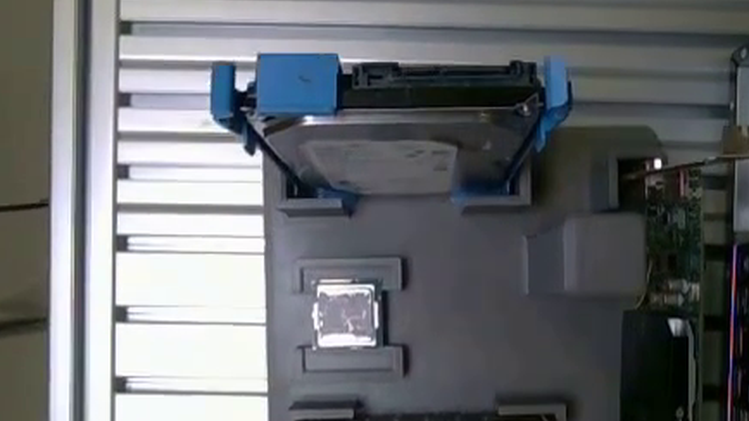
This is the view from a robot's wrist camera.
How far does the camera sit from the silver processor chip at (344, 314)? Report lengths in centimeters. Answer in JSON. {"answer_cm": 36.0}
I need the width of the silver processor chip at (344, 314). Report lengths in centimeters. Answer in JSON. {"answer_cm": 3.5}
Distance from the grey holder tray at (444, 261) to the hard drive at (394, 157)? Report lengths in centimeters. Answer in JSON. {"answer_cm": 10.5}
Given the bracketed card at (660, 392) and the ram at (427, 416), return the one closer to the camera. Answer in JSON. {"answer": "bracketed card"}
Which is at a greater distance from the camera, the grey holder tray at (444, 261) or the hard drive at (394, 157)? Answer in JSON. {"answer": "grey holder tray"}
